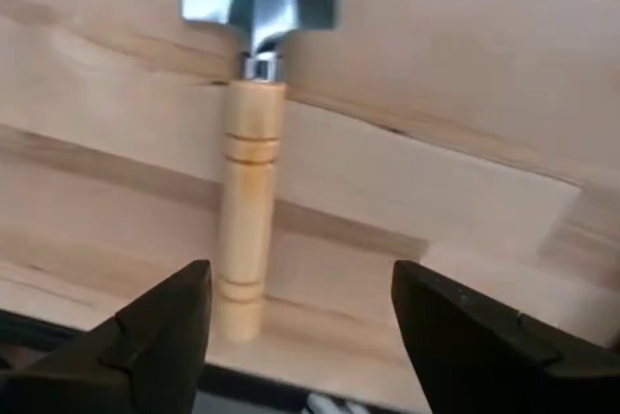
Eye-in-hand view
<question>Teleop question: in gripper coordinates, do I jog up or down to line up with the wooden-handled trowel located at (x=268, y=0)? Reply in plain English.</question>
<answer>In the gripper's frame, pointing straight at the wooden-handled trowel located at (x=268, y=0) requires the gripper to move up.</answer>
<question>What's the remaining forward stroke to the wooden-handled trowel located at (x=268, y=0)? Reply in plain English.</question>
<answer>Along where the gripper points, the separation between its tips and the wooden-handled trowel located at (x=268, y=0) is 0.044 m.</answer>
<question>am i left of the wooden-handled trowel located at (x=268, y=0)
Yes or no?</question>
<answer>No</answer>
